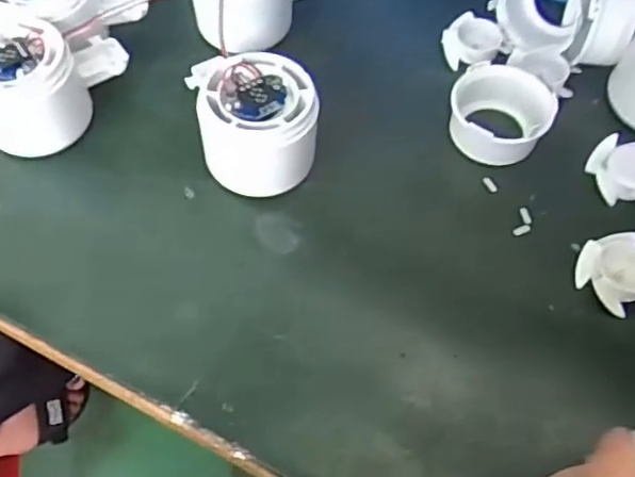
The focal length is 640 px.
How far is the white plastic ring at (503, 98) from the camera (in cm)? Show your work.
Opposite edges: (450, 114), (557, 114)
Physical size ~ 5.9 cm
Size in the image = 557 - 450 = 107 px
Depth = focal length * physical size / size in the image = 640 * 5.9 / 107 = 35.3 cm
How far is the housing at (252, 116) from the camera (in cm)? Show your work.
Opposite edges: (254, 51), (254, 197)
Physical size ~ 7.5 cm
Size in the image = 197 - 51 = 146 px
Depth = focal length * physical size / size in the image = 640 * 7.5 / 146 = 32.9 cm
